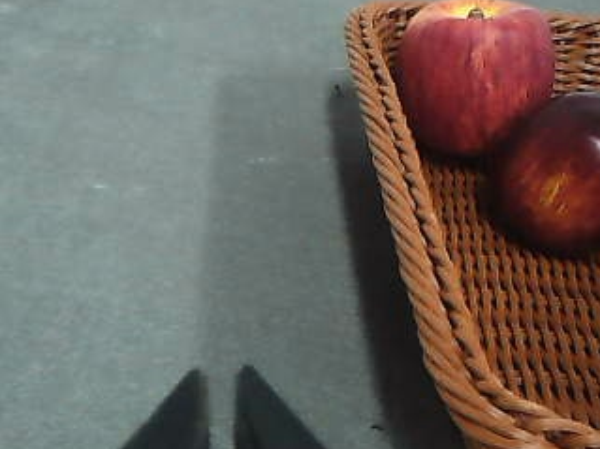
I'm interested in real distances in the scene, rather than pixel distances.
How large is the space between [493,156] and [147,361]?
0.189 meters

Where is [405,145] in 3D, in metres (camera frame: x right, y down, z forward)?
(0.038, -0.028, 0.310)

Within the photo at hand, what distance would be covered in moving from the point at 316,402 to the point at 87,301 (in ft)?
0.296

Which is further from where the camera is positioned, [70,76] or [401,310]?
[70,76]

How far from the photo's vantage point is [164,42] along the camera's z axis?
1.640 ft

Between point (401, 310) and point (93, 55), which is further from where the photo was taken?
point (93, 55)

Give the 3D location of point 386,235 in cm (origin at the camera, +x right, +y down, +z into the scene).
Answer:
(3.6, 0.5, 36.6)

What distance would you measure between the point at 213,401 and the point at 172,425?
0.176 meters

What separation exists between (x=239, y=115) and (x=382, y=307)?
0.153 meters

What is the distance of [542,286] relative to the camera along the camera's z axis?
33.8 centimetres

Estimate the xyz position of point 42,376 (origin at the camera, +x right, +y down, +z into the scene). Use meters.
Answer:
(-0.083, 0.049, 0.272)

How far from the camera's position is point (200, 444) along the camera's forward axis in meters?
0.102

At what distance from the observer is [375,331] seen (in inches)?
12.42

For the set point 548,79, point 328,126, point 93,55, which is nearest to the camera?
point 548,79

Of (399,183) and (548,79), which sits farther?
(548,79)

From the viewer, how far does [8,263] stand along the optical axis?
31.4cm

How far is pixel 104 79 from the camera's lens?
17.68 inches

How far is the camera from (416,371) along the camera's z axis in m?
0.301

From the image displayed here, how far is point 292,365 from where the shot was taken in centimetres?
29.5

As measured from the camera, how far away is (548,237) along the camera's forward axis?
0.340 m

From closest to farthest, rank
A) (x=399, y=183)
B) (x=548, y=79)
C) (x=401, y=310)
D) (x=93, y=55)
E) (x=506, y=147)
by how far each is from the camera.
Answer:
(x=399, y=183) → (x=401, y=310) → (x=506, y=147) → (x=548, y=79) → (x=93, y=55)

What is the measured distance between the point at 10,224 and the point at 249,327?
0.353ft

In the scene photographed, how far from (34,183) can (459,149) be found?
18.9 cm
